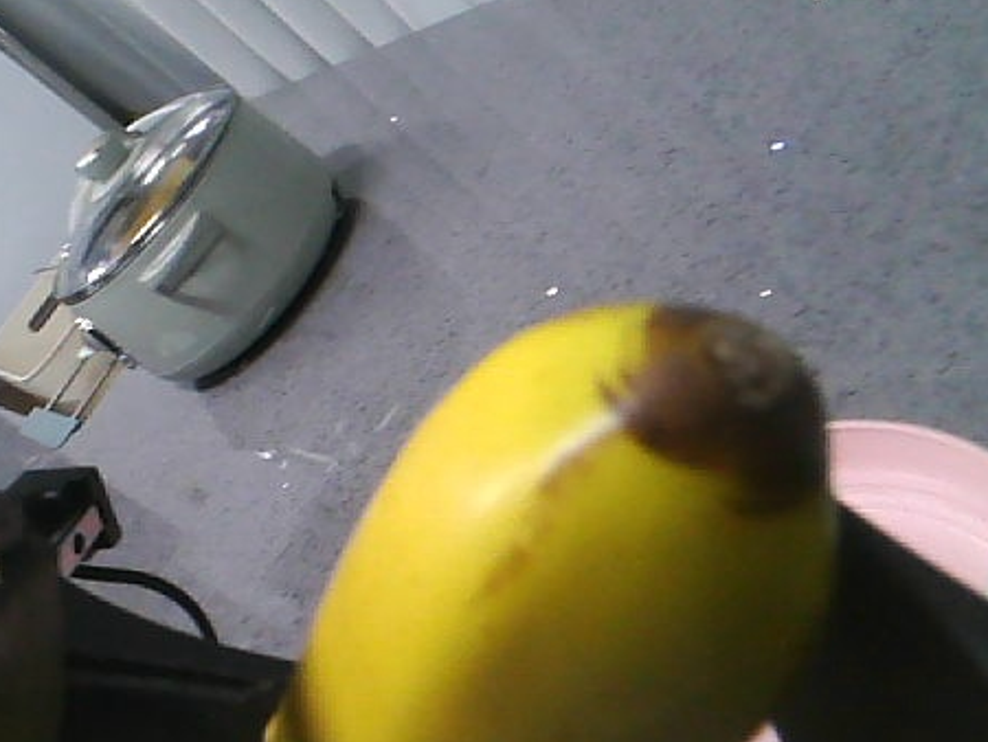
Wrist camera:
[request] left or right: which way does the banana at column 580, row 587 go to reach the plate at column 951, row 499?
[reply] right
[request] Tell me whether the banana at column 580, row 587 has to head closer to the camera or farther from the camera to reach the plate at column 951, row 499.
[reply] farther
